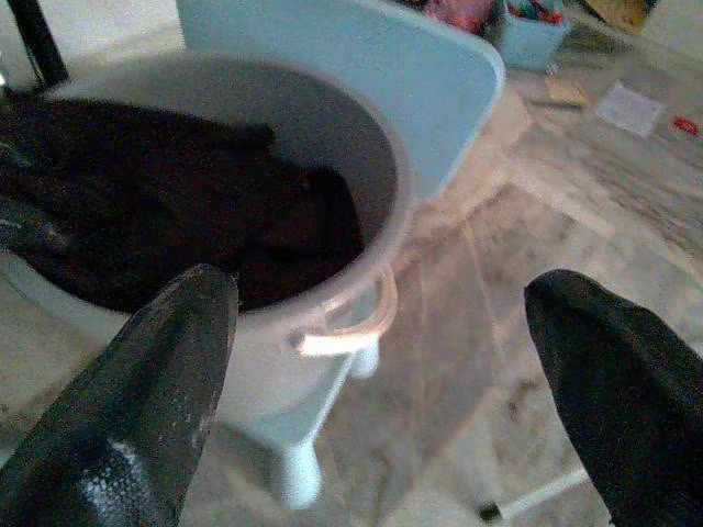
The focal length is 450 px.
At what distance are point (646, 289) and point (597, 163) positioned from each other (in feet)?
1.505

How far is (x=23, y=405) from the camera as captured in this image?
0.770 metres

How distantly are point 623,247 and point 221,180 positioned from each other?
3.623 feet

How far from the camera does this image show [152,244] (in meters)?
0.342

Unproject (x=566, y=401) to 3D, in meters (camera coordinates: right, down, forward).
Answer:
(0.042, 0.028, 0.087)

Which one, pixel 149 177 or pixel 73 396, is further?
pixel 149 177

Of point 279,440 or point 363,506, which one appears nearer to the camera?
point 279,440

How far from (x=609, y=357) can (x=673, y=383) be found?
12 mm

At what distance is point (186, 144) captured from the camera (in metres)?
0.444

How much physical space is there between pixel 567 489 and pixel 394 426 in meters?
0.318

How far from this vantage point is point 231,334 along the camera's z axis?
0.100m

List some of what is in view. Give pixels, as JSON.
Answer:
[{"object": "bucket", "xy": [331, 318]}]

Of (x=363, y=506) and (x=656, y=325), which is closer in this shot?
(x=656, y=325)

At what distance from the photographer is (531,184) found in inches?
49.51

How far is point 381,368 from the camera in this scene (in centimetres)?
86.9

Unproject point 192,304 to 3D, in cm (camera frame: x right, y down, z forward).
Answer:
(-2.8, 0.8, 7.9)

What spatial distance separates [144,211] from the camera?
1.191 feet

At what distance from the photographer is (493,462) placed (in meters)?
0.791
